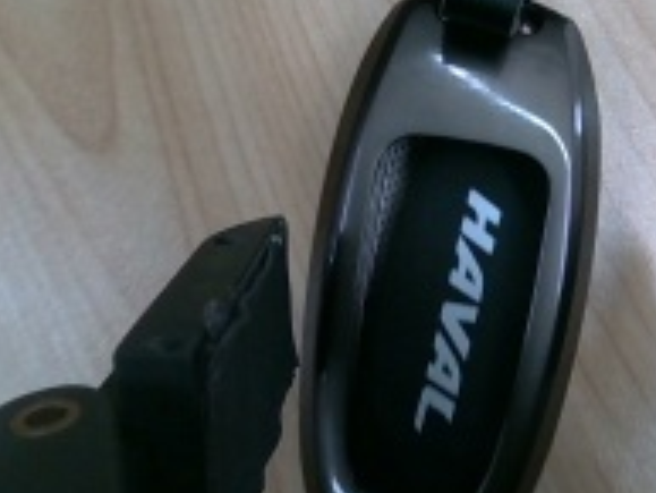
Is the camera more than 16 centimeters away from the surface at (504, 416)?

no

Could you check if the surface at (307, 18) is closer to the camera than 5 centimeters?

no

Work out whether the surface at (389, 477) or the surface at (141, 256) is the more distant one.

the surface at (141, 256)

